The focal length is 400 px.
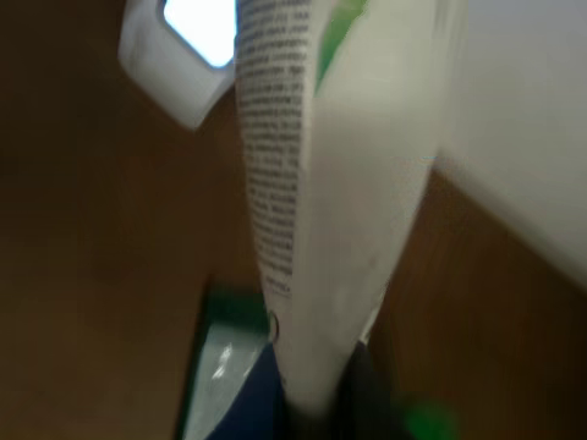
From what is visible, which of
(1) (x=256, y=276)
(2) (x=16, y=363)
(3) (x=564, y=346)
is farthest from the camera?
(3) (x=564, y=346)

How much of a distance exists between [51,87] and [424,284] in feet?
1.337

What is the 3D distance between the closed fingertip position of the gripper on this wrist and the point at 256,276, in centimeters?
27.3

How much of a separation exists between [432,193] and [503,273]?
146 mm

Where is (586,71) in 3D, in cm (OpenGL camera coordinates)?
(23.5, 11.9, -30.7)

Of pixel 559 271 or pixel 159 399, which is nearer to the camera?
pixel 159 399

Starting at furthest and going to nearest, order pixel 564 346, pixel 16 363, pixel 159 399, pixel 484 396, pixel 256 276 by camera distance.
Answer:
pixel 564 346 → pixel 484 396 → pixel 256 276 → pixel 159 399 → pixel 16 363

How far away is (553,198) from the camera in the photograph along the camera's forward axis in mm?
444

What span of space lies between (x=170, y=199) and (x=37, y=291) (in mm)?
119

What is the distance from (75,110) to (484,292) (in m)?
0.478

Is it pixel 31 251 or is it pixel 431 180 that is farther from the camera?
pixel 431 180

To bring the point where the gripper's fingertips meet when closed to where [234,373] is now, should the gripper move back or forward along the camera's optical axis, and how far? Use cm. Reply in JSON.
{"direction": "forward", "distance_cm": 24.4}

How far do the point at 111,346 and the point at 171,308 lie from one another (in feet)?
0.167

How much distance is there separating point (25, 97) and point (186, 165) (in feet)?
0.431

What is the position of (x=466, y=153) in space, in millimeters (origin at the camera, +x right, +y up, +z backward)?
(198, 76, -445)

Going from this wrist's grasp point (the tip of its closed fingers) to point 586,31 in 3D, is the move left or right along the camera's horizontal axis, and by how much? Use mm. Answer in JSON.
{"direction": "right", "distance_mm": 213}

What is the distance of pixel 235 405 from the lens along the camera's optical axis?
0.213 ft

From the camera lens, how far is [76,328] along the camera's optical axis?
0.986 ft

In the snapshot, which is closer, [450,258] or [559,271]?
[450,258]

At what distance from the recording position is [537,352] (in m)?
0.500

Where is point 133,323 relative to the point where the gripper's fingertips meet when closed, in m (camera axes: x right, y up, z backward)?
(-0.129, -0.047, -0.222)

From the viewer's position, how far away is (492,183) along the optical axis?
1.544ft

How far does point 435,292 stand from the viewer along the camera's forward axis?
1.478 feet

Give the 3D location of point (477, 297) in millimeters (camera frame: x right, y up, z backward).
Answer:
(225, -95, -475)

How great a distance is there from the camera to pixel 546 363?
1.649 feet

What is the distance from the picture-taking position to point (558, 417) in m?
0.493

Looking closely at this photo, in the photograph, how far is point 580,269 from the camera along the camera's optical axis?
0.539 metres
